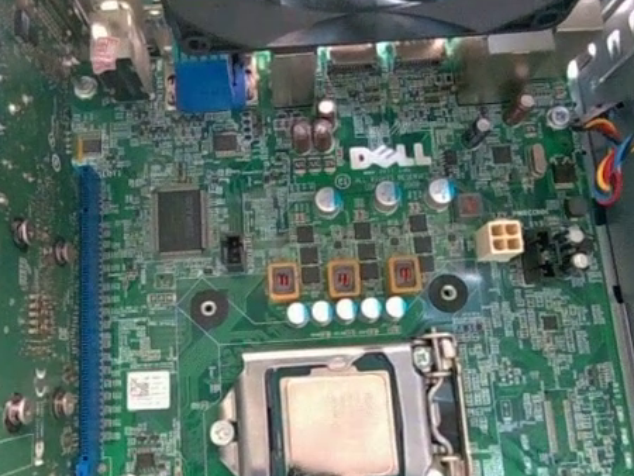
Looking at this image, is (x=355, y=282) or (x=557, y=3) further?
(x=355, y=282)

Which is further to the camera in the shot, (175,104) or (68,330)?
(175,104)

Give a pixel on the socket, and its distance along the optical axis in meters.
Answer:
(347, 431), 0.161 meters

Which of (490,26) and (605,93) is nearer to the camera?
(490,26)

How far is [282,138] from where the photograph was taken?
0.621 ft

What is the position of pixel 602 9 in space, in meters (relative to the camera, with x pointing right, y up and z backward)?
(0.089, 0.071, -0.184)

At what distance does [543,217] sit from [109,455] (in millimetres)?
156

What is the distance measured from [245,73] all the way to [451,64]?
2.77 inches

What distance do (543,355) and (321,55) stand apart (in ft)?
0.398

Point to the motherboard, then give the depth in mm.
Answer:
(247, 302), 175 mm

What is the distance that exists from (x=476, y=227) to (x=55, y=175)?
13.0 centimetres

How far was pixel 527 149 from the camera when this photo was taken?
19.2cm

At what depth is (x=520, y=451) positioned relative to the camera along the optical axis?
0.168 meters

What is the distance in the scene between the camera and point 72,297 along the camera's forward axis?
0.156 metres

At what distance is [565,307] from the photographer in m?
0.180

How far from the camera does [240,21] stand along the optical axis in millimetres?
131

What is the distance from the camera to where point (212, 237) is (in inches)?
7.06

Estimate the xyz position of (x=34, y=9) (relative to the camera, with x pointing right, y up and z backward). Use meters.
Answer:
(-0.077, 0.062, -0.148)

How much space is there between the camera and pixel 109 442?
0.162 metres
